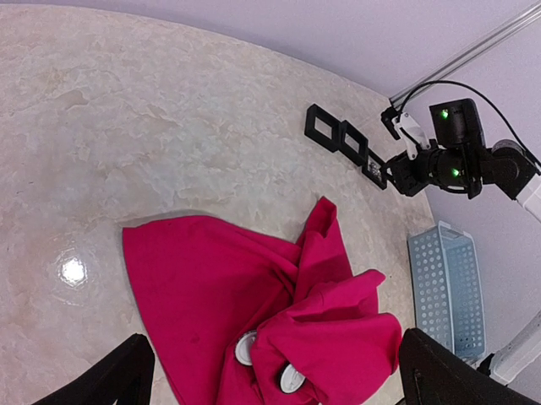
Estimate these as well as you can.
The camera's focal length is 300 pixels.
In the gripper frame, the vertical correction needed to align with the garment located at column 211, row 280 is 0.124 metres down.
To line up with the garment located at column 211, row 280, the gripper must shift left.
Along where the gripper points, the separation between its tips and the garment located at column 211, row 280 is 0.184 metres.
